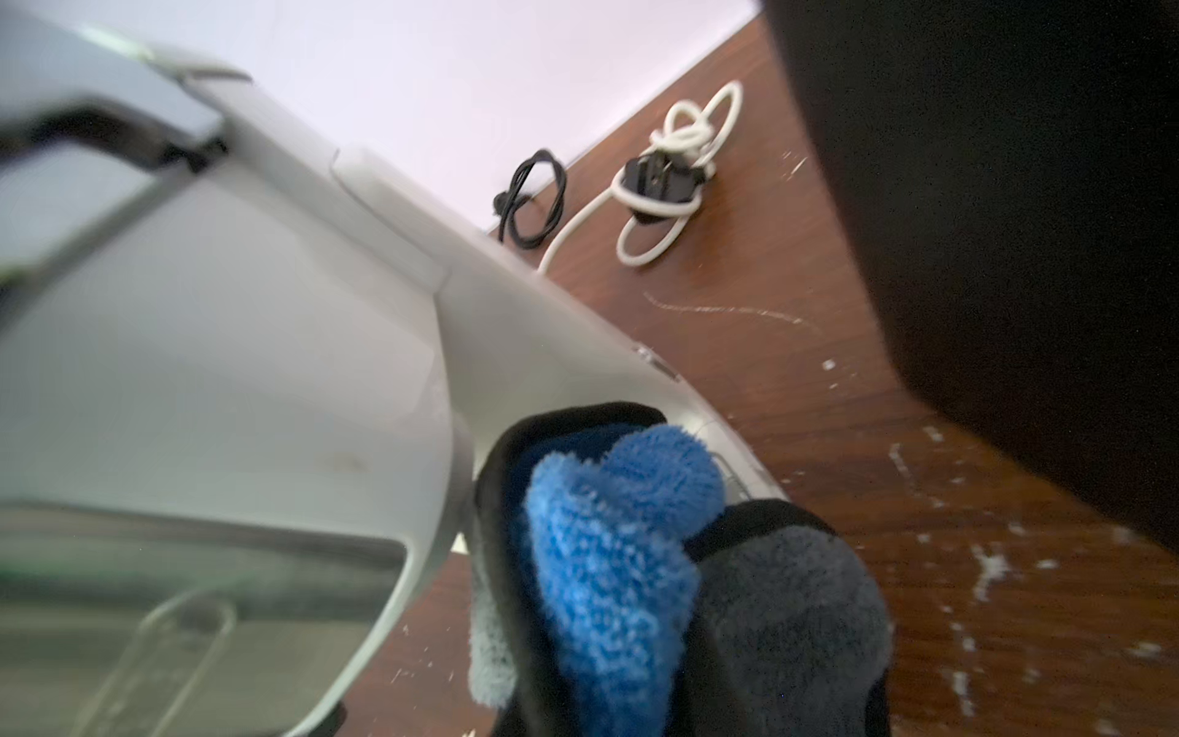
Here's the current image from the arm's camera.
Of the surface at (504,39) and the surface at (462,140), the surface at (462,140) is lower.
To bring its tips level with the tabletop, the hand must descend 0.113 meters.
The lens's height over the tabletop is 0.192 meters.
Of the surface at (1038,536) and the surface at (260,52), the surface at (260,52) is higher.
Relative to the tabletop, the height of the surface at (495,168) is 0.048 meters.
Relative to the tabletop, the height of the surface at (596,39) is 0.064 meters.
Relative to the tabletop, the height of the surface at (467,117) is 0.110 meters.
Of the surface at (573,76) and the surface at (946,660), the surface at (573,76) is higher.
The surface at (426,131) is 0.136 meters above the tabletop.
